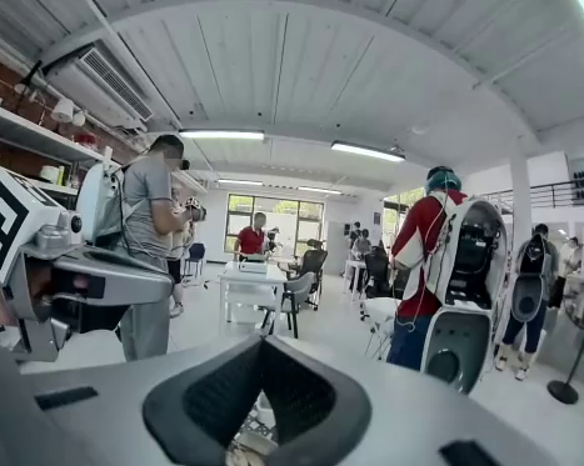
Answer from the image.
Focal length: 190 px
Operator: Checking: how far is point (404, 114) from my camera right now (cm)? Roughly is fine. Spell it out.
Robot: Two hundred eight centimetres
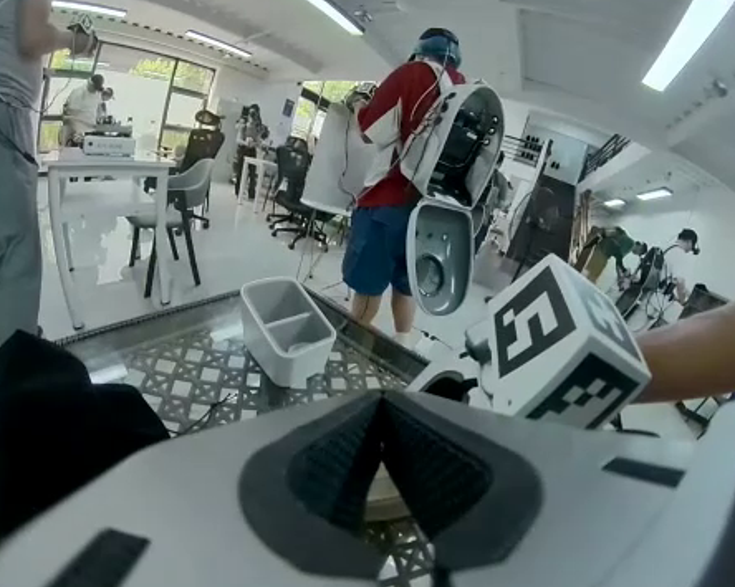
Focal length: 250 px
Operator: Checking: how far is point (278, 252) from my camera right now (cm)? Roughly is fine. Spell it out.
Robot: Two hundred thirty-eight centimetres
